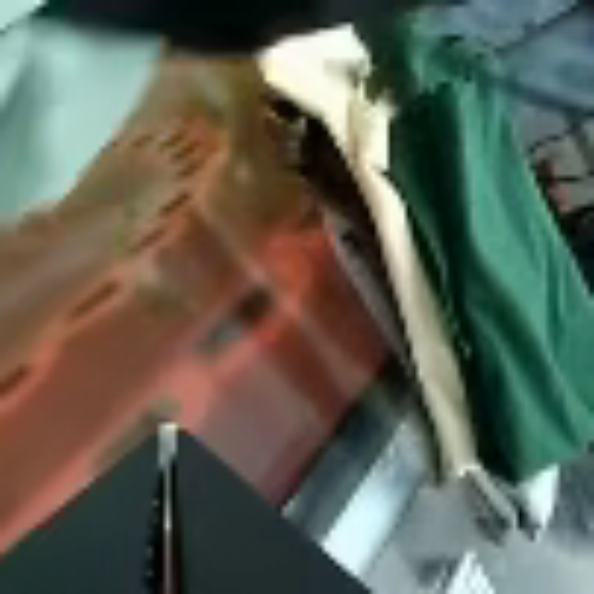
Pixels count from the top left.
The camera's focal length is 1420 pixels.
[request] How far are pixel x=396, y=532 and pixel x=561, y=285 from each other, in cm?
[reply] 23.3 cm
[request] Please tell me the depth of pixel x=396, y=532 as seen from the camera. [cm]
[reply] 95.2 cm
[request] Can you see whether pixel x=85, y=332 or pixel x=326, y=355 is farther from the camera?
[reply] Pixel x=326, y=355
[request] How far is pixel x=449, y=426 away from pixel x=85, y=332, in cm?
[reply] 37.2 cm
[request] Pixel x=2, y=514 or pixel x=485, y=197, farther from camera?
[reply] Pixel x=485, y=197
